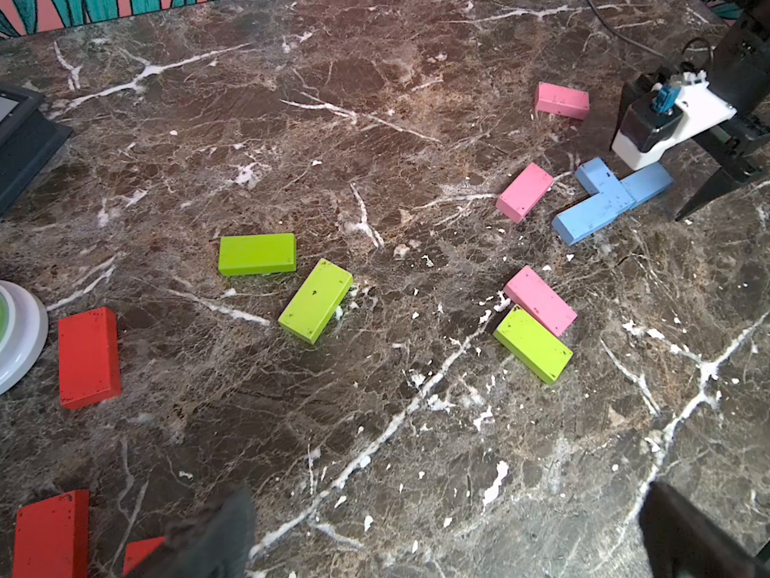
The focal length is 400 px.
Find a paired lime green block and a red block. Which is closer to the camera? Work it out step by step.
Paired lime green block: at (533, 343), depth ≈ 33.0 cm
Red block: at (89, 357), depth ≈ 28.0 cm
Depths: 28.0 < 33.0
Closer: red block
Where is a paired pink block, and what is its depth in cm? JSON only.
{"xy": [539, 300], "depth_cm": 34.9}
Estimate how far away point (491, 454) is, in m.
0.305
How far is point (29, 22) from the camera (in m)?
0.429
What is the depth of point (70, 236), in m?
0.329
